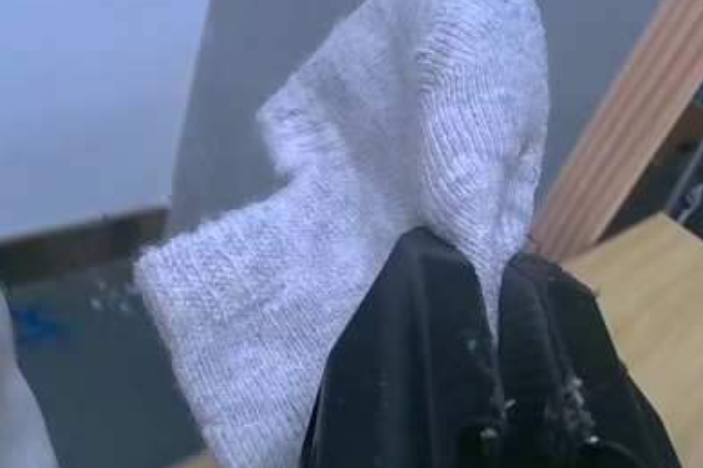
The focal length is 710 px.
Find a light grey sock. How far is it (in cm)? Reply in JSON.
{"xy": [409, 125], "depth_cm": 10.0}
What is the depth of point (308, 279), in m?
0.104
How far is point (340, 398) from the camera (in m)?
0.067
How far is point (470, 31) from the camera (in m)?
0.099
